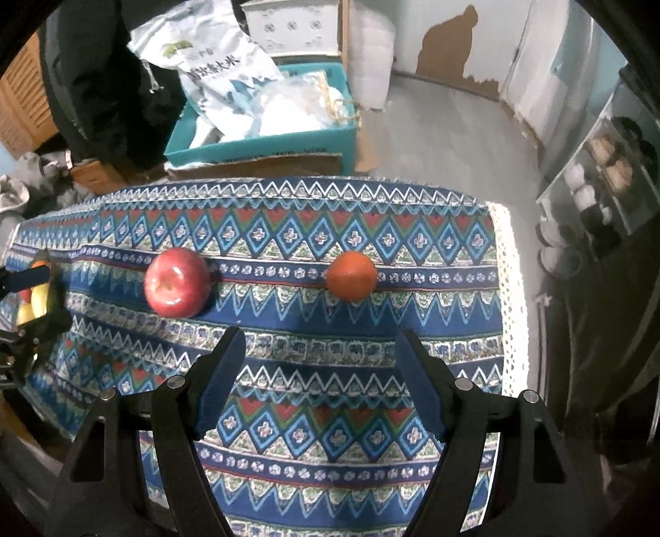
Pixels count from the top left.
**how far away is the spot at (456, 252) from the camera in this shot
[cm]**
I'd say 25 cm.

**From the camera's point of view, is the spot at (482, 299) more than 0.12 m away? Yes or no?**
Yes

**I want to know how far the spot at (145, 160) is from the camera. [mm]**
About 674 mm from the camera.

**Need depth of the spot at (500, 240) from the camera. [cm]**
Close to 24 cm.

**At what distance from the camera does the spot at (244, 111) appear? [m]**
0.39 m from the camera.

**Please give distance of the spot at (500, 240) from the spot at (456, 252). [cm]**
My estimate is 6 cm.

